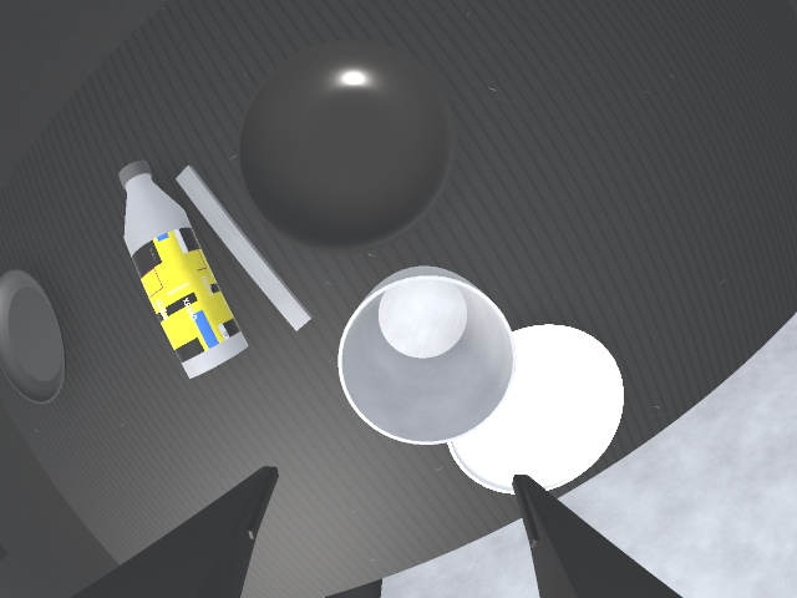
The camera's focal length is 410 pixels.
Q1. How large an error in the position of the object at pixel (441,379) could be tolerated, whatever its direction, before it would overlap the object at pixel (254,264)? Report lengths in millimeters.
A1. 56 millimeters

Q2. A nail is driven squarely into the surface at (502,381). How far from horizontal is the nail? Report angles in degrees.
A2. 1 deg

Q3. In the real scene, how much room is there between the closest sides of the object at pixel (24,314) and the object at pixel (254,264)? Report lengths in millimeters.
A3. 214 millimeters

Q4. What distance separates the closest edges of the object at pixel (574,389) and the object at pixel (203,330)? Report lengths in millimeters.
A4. 179 millimeters

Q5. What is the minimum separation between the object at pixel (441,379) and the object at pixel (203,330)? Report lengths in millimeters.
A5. 108 millimeters

